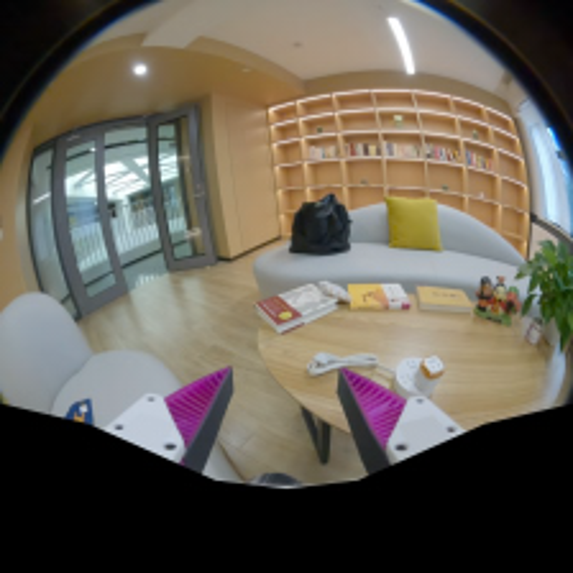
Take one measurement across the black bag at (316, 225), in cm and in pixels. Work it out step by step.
Real size ≈ 35.0 cm
Edges: (292, 225), (349, 225)
Size in pixels = 349 - 292 = 57 px
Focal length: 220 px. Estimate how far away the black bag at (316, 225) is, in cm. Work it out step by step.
Distance from the camera = focal length * real size / size in pixels = 220 * 35.0 / 57 = 135.1 cm
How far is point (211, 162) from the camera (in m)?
2.161
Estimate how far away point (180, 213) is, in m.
2.463
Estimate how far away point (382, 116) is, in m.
2.098
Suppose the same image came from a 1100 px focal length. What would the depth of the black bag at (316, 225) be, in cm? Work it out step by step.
Distance from the camera = focal length * real size / size in pixels = 1100 * 35.0 / 57 = 675.4 cm
